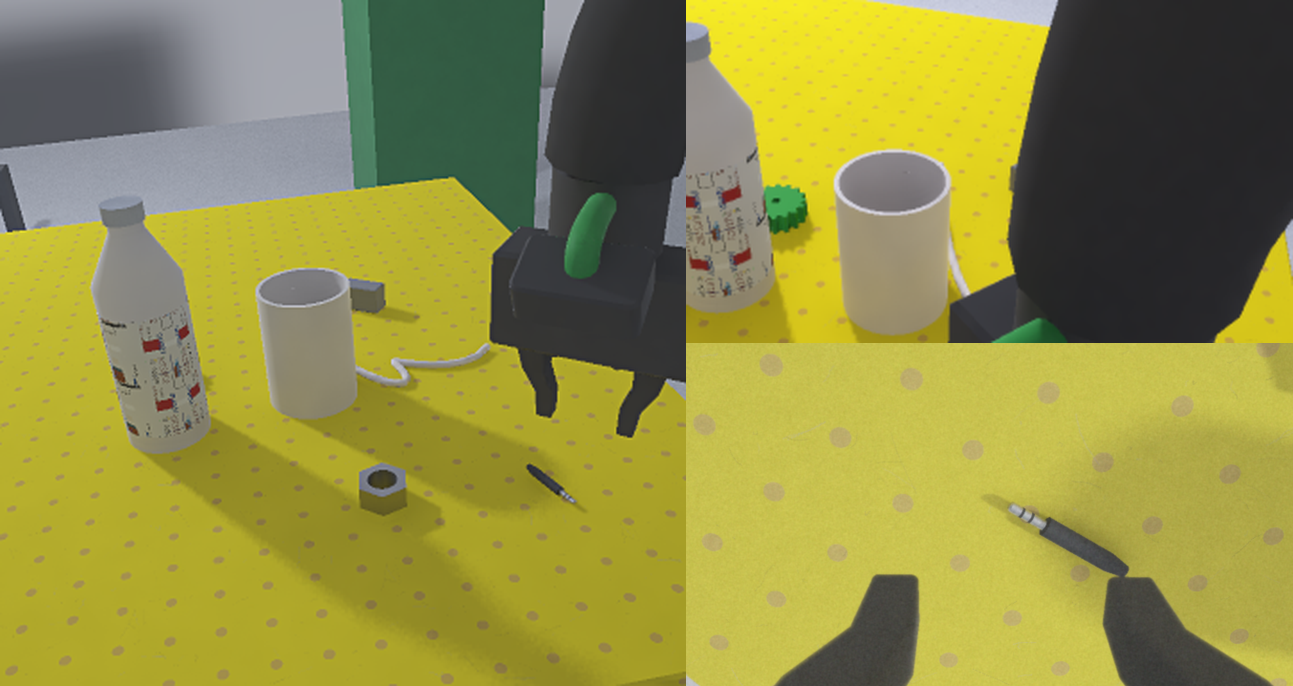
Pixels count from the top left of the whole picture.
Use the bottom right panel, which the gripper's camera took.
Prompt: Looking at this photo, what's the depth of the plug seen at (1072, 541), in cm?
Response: approx. 21.8 cm

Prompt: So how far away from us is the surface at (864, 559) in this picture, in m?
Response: approx. 0.225 m

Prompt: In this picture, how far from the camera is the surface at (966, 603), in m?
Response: approx. 0.235 m

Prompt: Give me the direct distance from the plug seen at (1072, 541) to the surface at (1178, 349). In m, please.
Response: approx. 0.068 m

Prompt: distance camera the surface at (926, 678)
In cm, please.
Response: approx. 24.9 cm

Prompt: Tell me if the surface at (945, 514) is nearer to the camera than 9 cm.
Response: no

